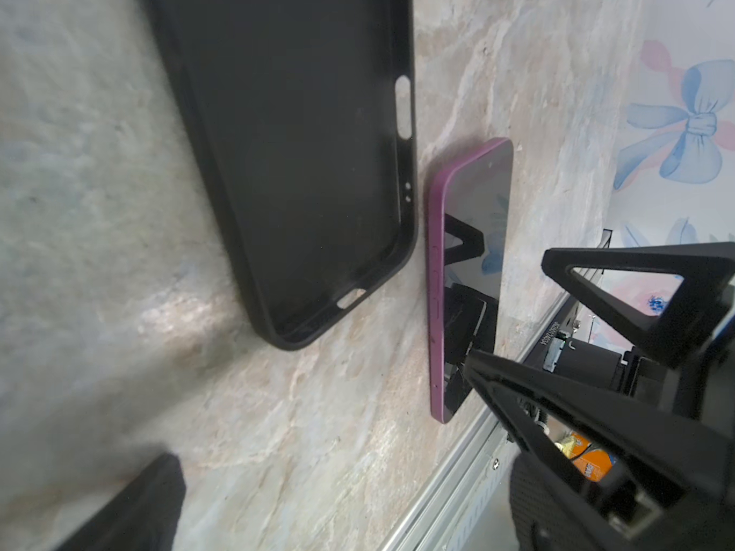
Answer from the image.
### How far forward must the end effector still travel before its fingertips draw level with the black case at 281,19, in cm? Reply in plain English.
Measured along the approach axis, the fingertips are short of the black case at 281,19 by 4.4 centimetres.

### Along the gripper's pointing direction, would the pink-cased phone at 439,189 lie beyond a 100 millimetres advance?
No.

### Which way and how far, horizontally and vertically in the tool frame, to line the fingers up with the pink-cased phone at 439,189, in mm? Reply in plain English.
The alignment correction needed for the pink-cased phone at 439,189 in the end effector's frame is 41 millimetres right and 47 millimetres up.

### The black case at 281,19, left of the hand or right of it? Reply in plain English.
In the photo, the black case at 281,19 is found to the left of the gripper.

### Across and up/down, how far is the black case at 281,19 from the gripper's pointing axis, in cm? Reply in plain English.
To line the gripper up with the black case at 281,19 in its own frame, it should move 1.4 centimetres left and 9.9 centimetres up.

